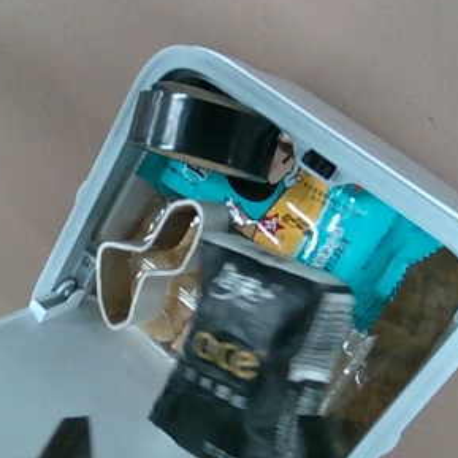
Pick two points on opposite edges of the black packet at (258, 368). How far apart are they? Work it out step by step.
Real size ≈ 4.8 cm
Endpoints: (187, 340), (323, 394)
Size in the image = sqrt((323 - 187)^2 + (394 - 340)^2) = 146 px
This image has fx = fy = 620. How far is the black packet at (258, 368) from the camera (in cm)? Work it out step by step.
Depth = focal length * real size / size in the image = 620 * 4.8 / 146 = 20.4 cm
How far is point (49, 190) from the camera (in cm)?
40.6
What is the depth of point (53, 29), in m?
0.392
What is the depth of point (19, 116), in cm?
41.0
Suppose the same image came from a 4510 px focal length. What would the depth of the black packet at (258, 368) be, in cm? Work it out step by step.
Depth = focal length * real size / size in the image = 4510 * 4.8 / 146 = 148.3 cm
